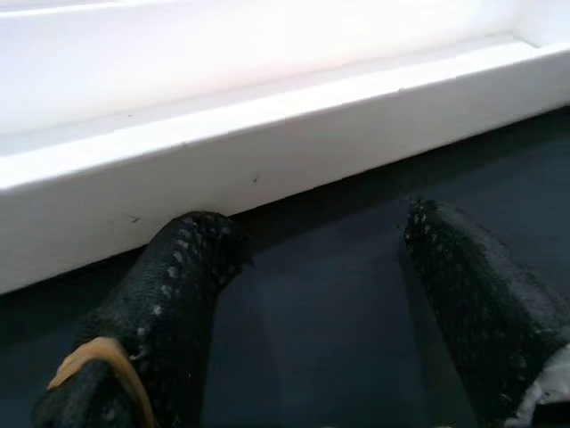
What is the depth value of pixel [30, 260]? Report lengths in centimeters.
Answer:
From the lens, pixel [30, 260] is about 7.8 cm away.
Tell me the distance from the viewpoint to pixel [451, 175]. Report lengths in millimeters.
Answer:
The distance from the camera to pixel [451, 175] is 132 mm.
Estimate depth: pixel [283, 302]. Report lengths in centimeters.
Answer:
The depth of pixel [283, 302] is 10.1 cm.
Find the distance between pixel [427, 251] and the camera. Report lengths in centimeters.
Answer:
Seen from the camera, pixel [427, 251] lies at a depth of 8.7 cm.
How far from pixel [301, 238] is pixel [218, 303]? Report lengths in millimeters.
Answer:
Between pixel [218, 303] and pixel [301, 238], the distance is 32 mm.
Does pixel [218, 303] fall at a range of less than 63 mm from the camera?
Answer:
No.
